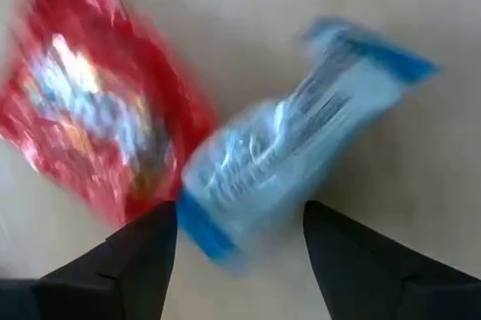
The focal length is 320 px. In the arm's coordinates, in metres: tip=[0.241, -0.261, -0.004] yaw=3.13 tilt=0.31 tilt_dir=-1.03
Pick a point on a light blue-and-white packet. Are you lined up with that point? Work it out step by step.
Light blue-and-white packet: at (292, 150)
Going straight down, the gripper lands at: (244, 218)
Offset right in the picture ≈ 0.015 m
Offset up in the picture ≈ 0.024 m
Picture right, in the arm's axes = (cos(yaw), sin(yaw)) = (cos(3.13), sin(3.13)) = (-1.000, 0.012)
Picture up, in the arm's axes = (-sin(yaw), cos(yaw)) = (-0.012, -1.000)
Move = offset right × picture right + offset up × picture up = 0.015 × (-1.000, 0.012) + 0.024 × (-0.012, -1.000) = (-0.015, -0.024) m
New position = tip + move = (0.241, -0.261) + (-0.015, -0.024) = (0.226, -0.285) m
Distance to move = √((-0.015)² + (-0.024)²) = 0.028 m
Lined up (within 0.02 m)? 0.028 ≥ 0.02, so no
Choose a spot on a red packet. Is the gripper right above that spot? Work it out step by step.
Red packet: at (86, 131)
Going straight down, the gripper lands at: (244, 218)
Offset right in the picture ≈ -0.055 m
Offset up in the picture ≈ 0.030 m
Picture right, in the arm's axes = (cos(yaw), sin(yaw)) = (cos(3.13), sin(3.13)) = (-1.000, 0.012)
Picture up, in the arm's axes = (-sin(yaw), cos(yaw)) = (-0.012, -1.000)
Move = offset right × picture right + offset up × picture up = -0.055 × (-1.000, 0.012) + 0.030 × (-0.012, -1.000) = (0.055, -0.031) m
New position = tip + move = (0.241, -0.261) + (0.055, -0.031) = (0.296, -0.292) m
Distance to move = √(0.055² + (-0.031)²) = 0.063 m
Lined up (within 0.02 m)? 0.063 ≥ 0.02, so no
